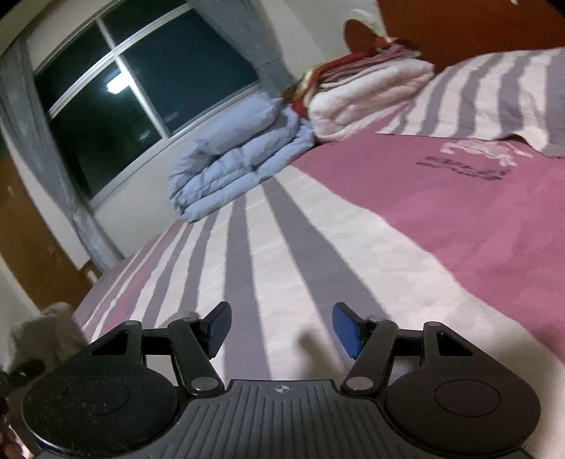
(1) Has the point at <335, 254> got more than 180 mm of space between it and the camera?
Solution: yep
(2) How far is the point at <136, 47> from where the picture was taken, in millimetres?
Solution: 1310
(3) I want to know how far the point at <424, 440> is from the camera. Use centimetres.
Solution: 3.4
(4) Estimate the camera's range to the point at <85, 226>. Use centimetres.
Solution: 152.5
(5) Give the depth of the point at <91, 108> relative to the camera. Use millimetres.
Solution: 1410
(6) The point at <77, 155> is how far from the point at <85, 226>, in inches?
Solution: 22.9
